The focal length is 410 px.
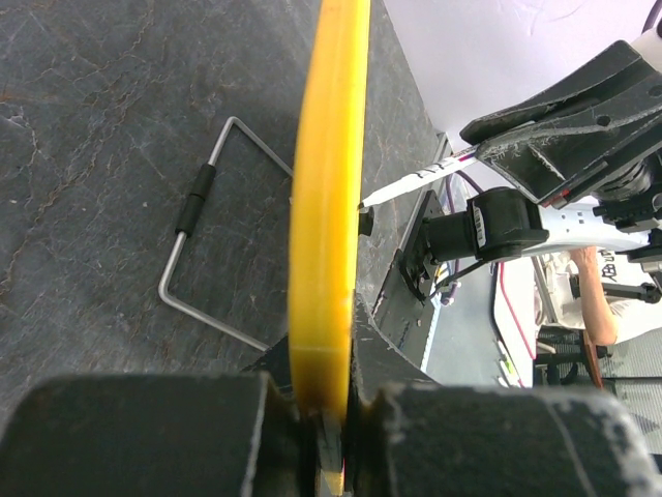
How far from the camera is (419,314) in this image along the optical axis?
516 millimetres

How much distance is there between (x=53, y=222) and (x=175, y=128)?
0.099 meters

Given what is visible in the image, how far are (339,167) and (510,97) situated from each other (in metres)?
0.751

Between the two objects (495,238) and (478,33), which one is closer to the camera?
(495,238)

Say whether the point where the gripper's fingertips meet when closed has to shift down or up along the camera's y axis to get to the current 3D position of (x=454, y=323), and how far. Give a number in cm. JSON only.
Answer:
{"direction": "down", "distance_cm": 9.6}

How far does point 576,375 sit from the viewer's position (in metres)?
3.521

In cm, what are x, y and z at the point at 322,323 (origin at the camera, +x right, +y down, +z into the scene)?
(-0.2, 1.1, 5.9)

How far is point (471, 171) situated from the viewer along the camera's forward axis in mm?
837

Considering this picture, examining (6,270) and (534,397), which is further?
(6,270)

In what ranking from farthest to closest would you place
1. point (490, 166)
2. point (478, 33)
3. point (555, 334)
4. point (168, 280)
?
point (555, 334)
point (478, 33)
point (490, 166)
point (168, 280)

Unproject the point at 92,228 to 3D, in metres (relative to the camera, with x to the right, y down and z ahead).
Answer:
(-0.125, -0.011, 0.205)

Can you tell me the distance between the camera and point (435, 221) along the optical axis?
1.827ft

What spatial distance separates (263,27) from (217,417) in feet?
1.298

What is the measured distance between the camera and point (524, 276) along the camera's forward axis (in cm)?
111.9

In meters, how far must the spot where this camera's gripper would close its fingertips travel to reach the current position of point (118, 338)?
0.126

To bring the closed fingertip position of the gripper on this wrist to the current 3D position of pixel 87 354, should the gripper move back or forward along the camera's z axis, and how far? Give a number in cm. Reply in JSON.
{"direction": "forward", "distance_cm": 4.3}

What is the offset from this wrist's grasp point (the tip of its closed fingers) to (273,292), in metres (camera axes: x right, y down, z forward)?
(-0.046, 0.013, 0.158)

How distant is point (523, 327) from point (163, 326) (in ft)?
3.182

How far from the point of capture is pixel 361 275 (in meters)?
0.422

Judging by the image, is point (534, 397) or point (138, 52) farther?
point (138, 52)

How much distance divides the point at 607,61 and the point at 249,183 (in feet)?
0.845

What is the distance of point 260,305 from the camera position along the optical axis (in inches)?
11.55

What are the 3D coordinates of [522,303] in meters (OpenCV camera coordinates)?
(0.479, 0.140, 1.043)

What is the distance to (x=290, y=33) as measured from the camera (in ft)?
1.298

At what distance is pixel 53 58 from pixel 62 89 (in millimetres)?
16

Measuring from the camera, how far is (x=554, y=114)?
0.263 metres

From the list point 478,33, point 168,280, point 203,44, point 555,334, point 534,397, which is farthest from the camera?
point 555,334
